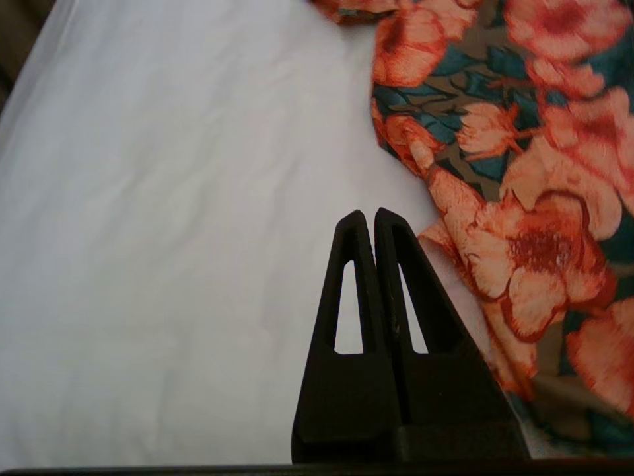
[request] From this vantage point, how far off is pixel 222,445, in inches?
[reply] 10.4 inches
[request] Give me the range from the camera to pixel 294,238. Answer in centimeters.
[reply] 31.1 centimeters
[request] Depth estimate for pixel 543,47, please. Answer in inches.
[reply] 14.9 inches
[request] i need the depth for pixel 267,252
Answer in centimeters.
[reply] 30.9 centimeters
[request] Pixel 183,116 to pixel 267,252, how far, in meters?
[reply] 0.159 meters
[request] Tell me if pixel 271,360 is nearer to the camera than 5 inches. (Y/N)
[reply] N
